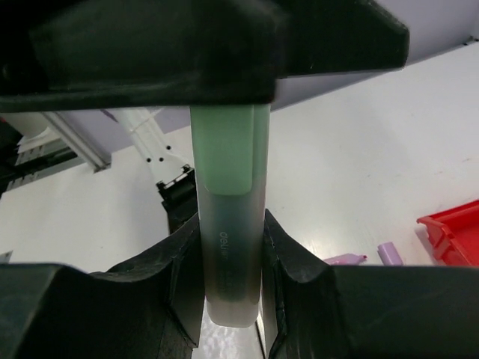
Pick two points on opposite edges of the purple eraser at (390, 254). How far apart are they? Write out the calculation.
True size ≈ 2.7 cm
Opposite edges: (381, 259), (397, 251)
Size in the image = sqrt((397 - 381)^2 + (259 - 251)^2) = 18 px
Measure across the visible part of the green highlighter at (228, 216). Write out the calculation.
True size ≈ 2.2 cm
Opposite edges: (199, 216), (263, 216)
Size in the image = 263 - 199 = 64 px
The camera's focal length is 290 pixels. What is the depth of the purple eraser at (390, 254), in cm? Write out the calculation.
Distance from the camera = focal length * true size / size in the image = 290 * 2.7 / 18 = 43.5 cm
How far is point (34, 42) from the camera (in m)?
0.076
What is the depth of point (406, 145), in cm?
57.5
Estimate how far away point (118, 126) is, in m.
0.719
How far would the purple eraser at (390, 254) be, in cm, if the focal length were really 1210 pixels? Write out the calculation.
Distance from the camera = focal length * true size / size in the image = 1210 * 2.7 / 18 = 181.5 cm
